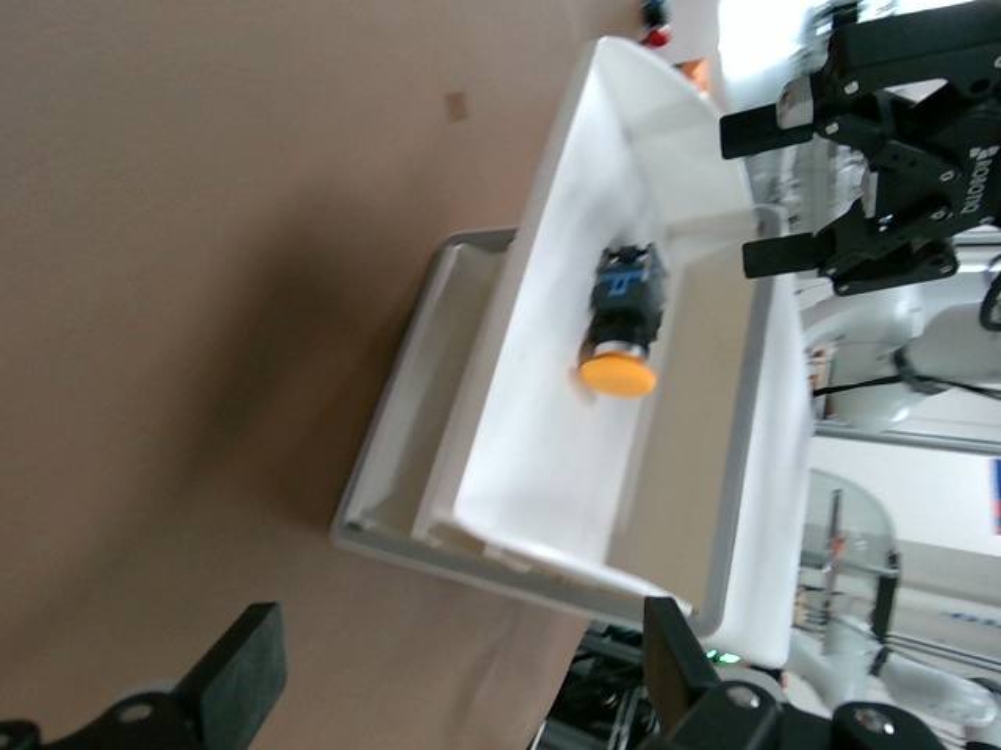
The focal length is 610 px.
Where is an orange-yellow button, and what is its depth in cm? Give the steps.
Position in the image: (613, 374)
Opposite edges: (581, 374), (654, 374)
Size in the image = 654 - 581 = 73 px
Actual size ≈ 3.9 cm
Depth = focal length * actual size / size in the image = 610 * 3.9 / 73 = 32.6 cm
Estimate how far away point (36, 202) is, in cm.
28.7
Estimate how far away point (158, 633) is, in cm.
35.3
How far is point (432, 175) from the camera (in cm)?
52.8
